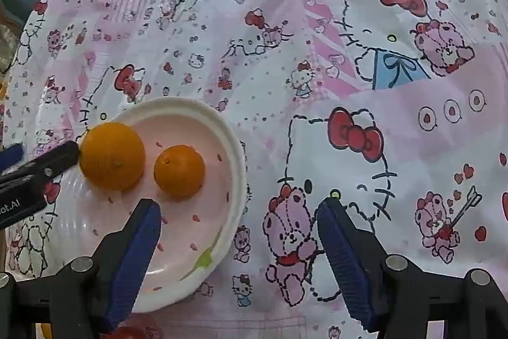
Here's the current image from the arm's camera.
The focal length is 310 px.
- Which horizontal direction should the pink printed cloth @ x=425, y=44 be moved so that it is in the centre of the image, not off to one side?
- left
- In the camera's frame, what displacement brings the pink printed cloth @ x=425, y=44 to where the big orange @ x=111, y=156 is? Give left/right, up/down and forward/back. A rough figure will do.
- left by 27 centimetres / down by 9 centimetres / forward by 3 centimetres
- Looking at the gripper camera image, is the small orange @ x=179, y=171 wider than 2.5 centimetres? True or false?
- true
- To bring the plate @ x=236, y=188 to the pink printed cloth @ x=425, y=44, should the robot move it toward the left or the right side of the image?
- right
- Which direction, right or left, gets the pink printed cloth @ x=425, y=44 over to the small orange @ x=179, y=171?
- left
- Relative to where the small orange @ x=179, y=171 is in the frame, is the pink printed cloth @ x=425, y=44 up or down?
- up
